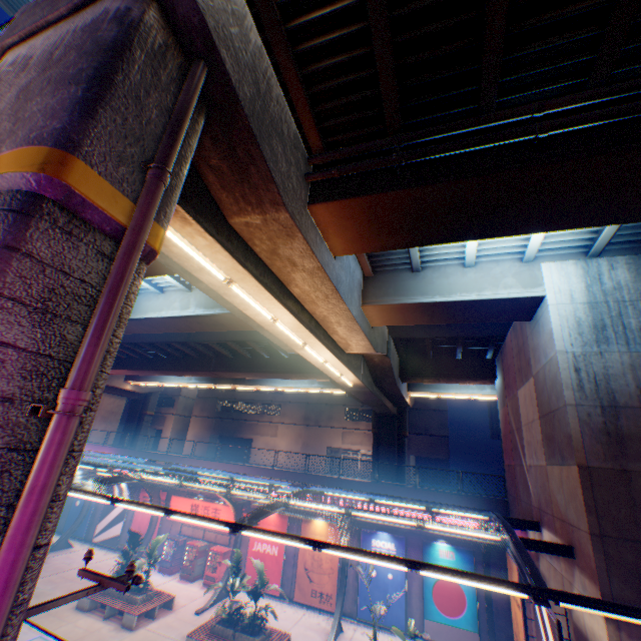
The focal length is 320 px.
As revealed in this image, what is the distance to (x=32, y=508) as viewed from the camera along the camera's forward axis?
2.52m

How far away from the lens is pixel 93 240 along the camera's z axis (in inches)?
134

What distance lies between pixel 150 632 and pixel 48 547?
1826cm

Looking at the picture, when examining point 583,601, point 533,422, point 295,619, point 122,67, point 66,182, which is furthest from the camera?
point 295,619

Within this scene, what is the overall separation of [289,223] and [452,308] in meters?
7.40

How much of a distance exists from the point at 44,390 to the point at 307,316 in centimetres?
826

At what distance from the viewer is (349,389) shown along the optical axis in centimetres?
2011

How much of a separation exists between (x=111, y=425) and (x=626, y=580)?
45.2m

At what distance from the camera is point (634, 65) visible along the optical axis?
554cm

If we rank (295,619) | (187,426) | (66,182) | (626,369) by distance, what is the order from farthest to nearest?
(187,426), (295,619), (626,369), (66,182)

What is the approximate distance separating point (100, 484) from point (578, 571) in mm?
15828

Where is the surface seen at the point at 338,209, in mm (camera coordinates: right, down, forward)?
(405, -2559, 7410)

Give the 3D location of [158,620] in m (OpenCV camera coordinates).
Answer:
(-8.11, 15.03, 16.06)

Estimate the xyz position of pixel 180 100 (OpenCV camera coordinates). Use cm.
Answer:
(-187, -294, 428)

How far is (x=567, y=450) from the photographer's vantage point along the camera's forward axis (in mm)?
8727

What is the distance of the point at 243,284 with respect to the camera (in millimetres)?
8203

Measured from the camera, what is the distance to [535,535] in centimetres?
1231

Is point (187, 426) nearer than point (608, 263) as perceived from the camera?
No

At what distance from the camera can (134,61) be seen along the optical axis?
12.5 feet

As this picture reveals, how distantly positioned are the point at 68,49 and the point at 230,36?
2.16 metres

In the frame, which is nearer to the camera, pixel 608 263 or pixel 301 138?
pixel 301 138

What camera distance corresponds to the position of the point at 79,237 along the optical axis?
3.27 meters

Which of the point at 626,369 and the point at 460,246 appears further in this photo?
the point at 460,246
